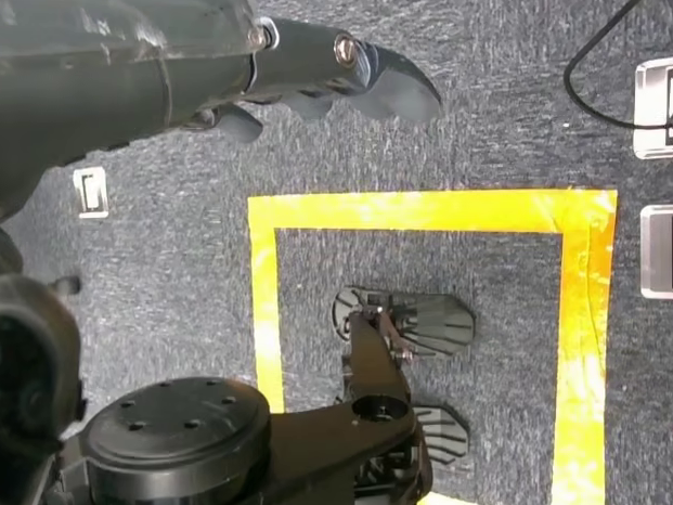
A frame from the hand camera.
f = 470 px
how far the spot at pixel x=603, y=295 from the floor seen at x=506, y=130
~23.9 centimeters
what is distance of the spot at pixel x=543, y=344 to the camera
~63.3 centimeters
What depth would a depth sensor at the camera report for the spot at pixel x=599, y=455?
~62.2 centimeters
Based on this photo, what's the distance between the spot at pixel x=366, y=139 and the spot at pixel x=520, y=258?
~27.4 centimeters
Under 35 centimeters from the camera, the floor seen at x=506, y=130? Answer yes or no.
no
